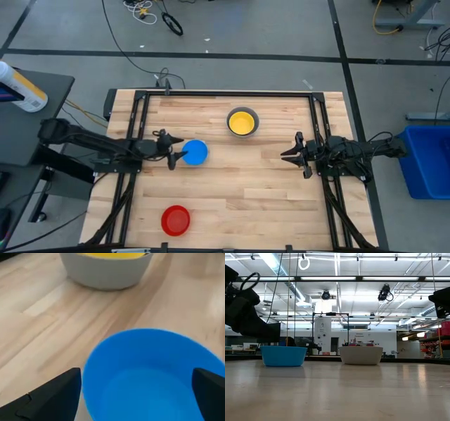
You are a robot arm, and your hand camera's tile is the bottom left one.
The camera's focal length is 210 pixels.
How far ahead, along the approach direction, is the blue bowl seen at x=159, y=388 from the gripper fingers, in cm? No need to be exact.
8 cm.

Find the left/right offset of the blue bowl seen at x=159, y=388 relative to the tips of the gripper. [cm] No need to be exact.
Right 3 cm.

